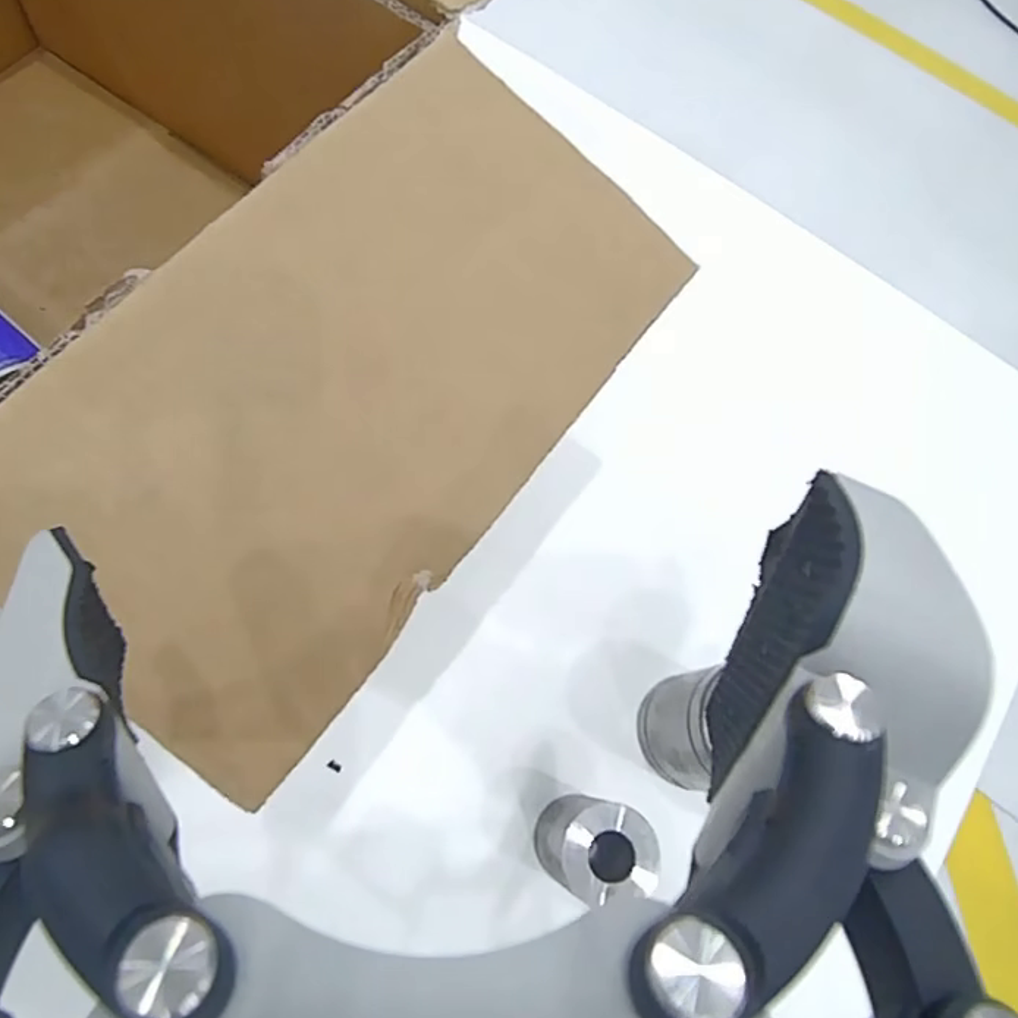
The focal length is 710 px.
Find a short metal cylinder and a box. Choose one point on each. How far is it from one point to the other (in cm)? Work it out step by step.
Short metal cylinder: pixel (672, 719), depth ~ 28.7 cm
Box: pixel (118, 15), depth ~ 34.9 cm
Offset across the image ~ 42.8 cm
Depth offset = 34.9 - 28.7 = 6.2 cm
Total distance = sqrt(offset across the image**2 + depth offset**2) = sqrt(42.8**2 + 6.2**2) = 43.2 cm
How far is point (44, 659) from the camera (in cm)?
8.8
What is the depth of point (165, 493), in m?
0.186
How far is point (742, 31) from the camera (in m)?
1.484
